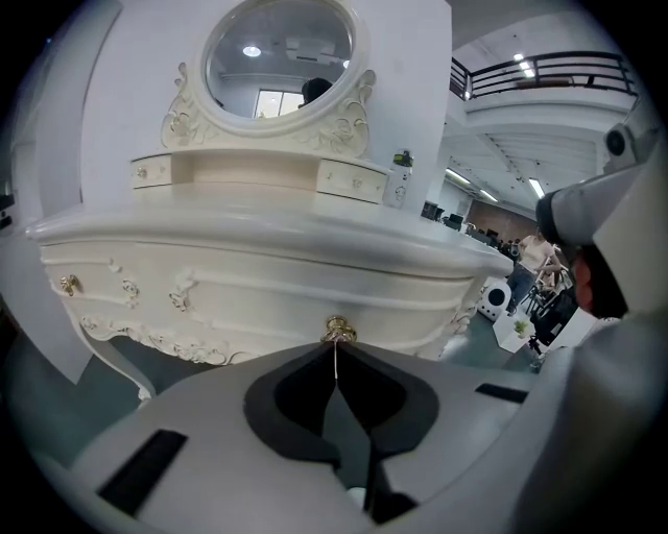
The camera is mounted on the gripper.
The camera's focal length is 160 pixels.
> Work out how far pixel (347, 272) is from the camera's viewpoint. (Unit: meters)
About 0.116 meters
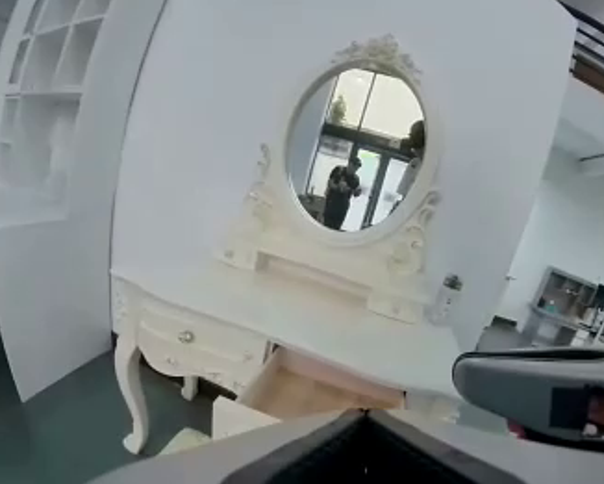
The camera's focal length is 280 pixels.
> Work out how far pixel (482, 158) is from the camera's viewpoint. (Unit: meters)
About 0.775 meters
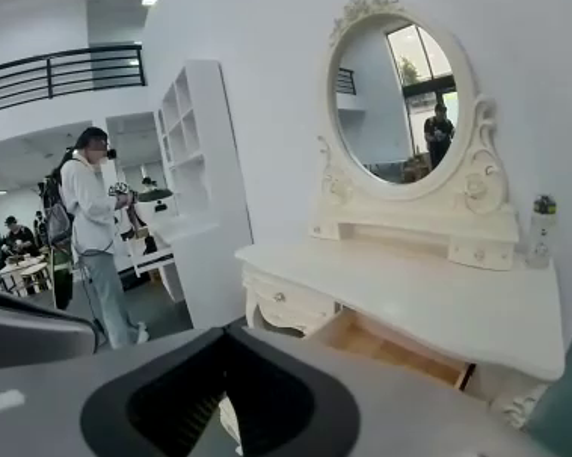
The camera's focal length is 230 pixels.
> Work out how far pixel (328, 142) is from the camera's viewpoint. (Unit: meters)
About 0.892 meters
